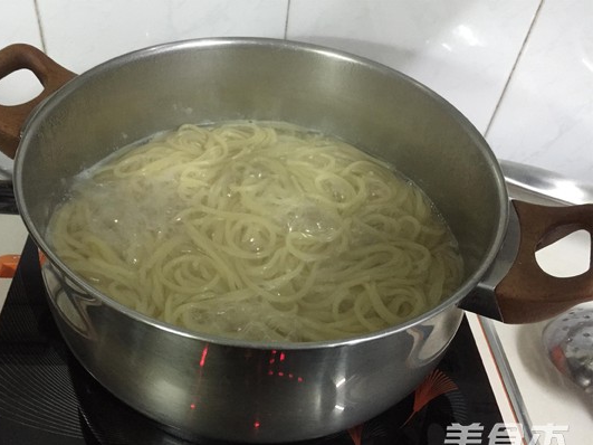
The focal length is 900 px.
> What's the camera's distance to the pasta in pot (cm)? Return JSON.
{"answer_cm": 51.0}
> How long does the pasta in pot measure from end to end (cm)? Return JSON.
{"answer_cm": 23.1}
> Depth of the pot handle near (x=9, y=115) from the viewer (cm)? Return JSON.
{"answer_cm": 46.4}
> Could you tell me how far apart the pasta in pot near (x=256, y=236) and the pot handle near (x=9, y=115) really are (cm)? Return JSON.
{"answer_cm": 14.8}
